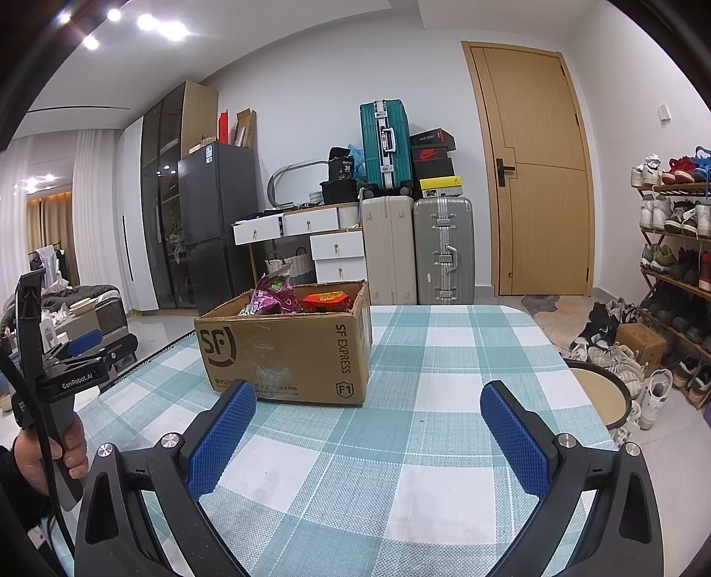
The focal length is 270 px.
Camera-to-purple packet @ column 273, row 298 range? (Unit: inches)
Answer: 11.7 inches
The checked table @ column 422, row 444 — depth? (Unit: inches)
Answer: 8.6 inches
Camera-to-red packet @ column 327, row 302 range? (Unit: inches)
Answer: 13.2 inches
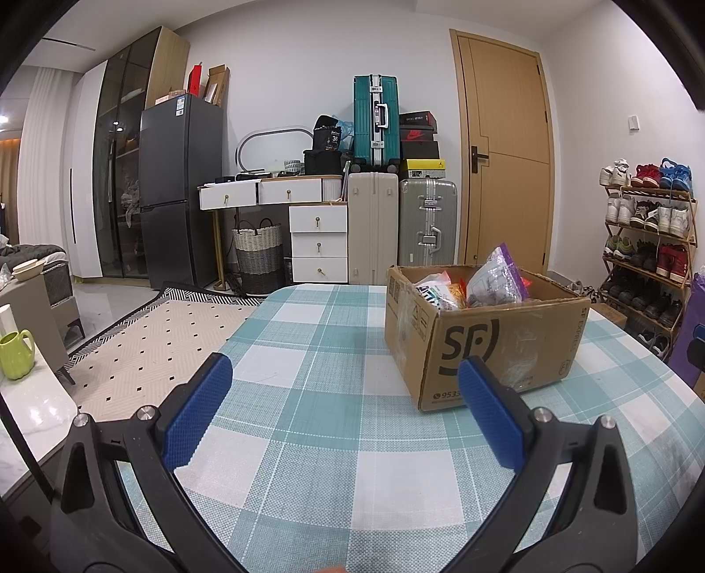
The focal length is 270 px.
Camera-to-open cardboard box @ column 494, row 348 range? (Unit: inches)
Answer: 7.9 inches
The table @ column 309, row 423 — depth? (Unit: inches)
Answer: 8.6 inches
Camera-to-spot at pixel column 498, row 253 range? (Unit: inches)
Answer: 9.3 inches
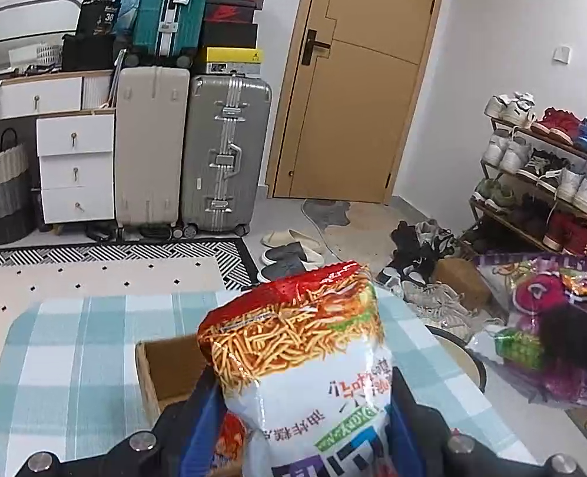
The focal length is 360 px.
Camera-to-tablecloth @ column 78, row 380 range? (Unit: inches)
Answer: 15.0 inches
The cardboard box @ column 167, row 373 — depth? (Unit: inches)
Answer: 14.5 inches
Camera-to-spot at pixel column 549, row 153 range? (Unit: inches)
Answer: 51.1 inches
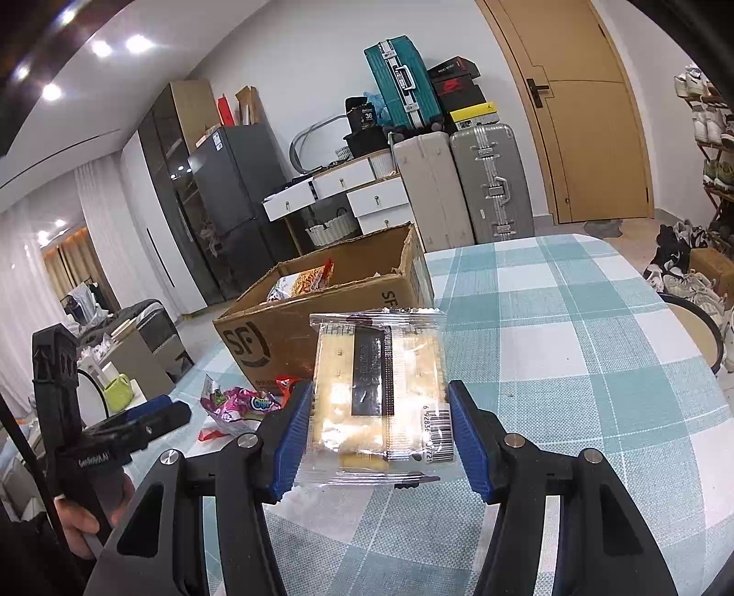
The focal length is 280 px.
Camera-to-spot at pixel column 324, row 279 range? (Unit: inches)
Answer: 12.5 inches
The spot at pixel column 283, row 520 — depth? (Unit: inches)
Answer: 6.0 inches
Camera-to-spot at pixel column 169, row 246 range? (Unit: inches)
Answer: 96.6 inches
